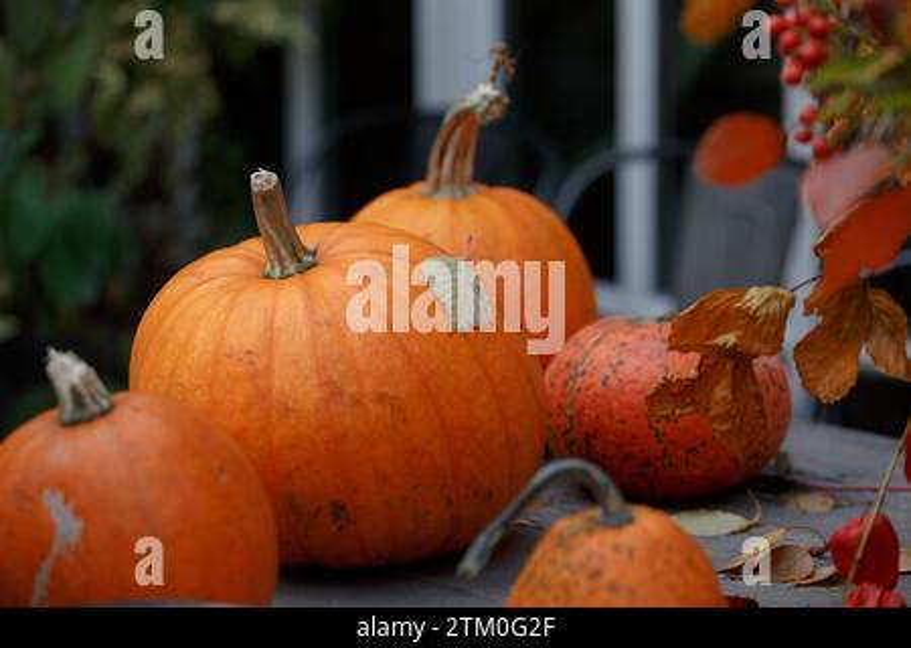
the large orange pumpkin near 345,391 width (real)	0.28 metres
